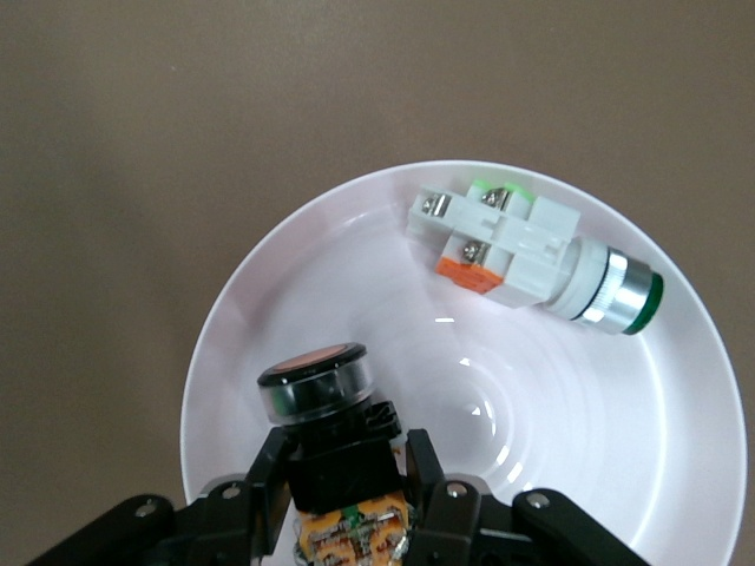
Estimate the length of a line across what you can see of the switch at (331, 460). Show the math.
True size ~ 3.3 cm
Opposite edges: (286, 471), (394, 447)
Size in pixels = sqrt((394 - 286)**2 + (471 - 447)**2) = 111 px
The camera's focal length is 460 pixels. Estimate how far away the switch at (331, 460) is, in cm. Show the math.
Distance = focal length * true size / size in pixels = 460 * 3.3 / 111 = 13.7 cm
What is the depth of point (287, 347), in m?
0.167
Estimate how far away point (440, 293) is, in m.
0.168
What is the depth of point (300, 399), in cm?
13.3
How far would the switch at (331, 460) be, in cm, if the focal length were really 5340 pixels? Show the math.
Distance = focal length * true size / size in pixels = 5340 * 3.3 / 111 = 158.8 cm
